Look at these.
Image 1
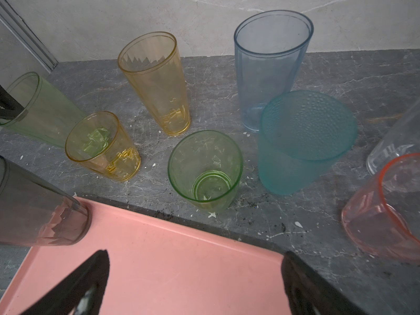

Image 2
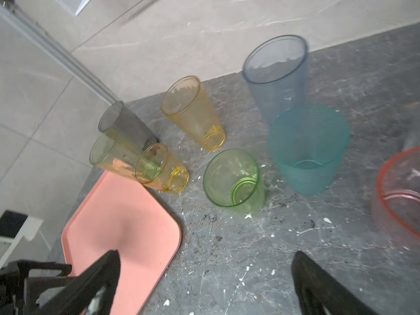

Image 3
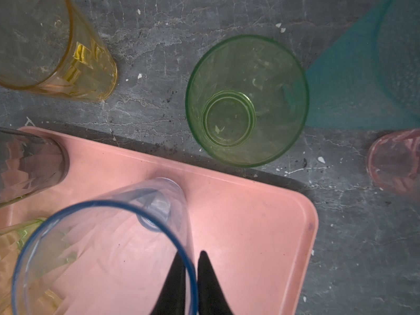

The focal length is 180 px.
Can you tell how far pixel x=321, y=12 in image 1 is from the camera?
About 0.355 m

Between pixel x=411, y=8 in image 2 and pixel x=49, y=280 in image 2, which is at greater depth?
Pixel x=411, y=8 in image 2

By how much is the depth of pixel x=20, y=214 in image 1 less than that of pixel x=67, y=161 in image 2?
0.476 m

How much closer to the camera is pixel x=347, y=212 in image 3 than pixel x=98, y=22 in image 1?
0.216 m

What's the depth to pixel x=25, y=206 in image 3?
About 0.206 m

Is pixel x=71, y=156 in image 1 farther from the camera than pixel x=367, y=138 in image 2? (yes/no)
No

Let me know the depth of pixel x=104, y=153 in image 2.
About 0.382 m

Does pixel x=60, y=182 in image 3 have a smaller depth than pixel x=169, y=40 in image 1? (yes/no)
Yes

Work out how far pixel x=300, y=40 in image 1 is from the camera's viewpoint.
About 0.218 m

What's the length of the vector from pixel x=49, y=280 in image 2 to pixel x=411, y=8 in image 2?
About 0.706 m

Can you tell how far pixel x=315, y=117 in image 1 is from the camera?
About 0.207 m

